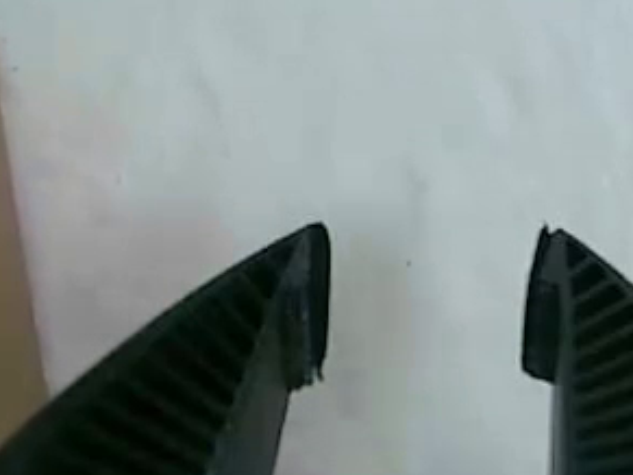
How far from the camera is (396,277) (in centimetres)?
17.5

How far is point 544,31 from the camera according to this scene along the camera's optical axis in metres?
0.177

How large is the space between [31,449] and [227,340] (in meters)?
0.028

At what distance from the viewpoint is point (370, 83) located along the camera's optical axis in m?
0.183

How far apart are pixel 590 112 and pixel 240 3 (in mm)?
71

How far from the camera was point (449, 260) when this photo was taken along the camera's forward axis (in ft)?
0.571

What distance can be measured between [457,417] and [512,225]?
0.034m

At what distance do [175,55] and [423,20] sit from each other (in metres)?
0.049

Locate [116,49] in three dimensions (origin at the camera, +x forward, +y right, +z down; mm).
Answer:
(195, -39, -37)

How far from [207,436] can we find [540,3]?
11.3 centimetres

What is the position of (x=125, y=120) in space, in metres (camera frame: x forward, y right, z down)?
(0.192, -0.037, -0.023)

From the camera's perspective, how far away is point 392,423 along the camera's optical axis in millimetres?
172

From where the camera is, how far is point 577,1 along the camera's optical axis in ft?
0.581

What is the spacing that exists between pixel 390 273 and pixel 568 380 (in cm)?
7.6

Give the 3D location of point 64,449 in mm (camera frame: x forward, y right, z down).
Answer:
(97, -24, 20)

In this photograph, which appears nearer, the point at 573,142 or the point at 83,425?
the point at 83,425

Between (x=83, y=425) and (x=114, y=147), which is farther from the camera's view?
(x=114, y=147)

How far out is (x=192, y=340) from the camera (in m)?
0.117

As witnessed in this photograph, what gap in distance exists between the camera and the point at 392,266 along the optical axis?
0.176m

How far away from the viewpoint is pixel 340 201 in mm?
180

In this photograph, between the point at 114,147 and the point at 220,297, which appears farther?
the point at 114,147
